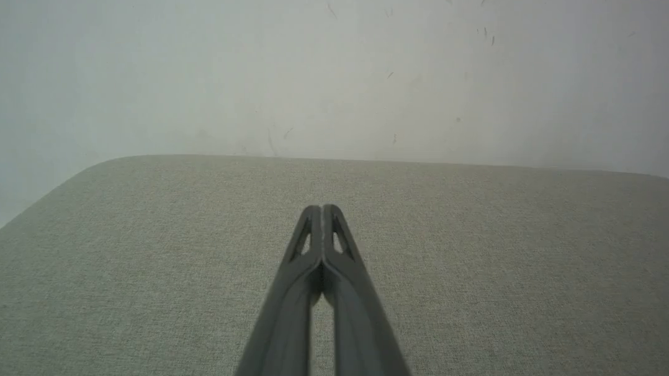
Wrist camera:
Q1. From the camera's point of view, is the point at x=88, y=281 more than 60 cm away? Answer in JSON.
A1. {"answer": false}

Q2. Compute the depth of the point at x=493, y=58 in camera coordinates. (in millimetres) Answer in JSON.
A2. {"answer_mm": 553}

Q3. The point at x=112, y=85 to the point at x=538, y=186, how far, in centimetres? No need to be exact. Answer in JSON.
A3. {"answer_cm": 76}

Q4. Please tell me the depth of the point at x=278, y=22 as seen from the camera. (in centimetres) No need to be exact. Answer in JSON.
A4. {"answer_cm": 51}

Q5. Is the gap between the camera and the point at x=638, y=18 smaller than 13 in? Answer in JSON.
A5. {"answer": false}

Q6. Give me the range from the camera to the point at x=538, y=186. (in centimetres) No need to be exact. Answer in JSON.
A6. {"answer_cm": 43}

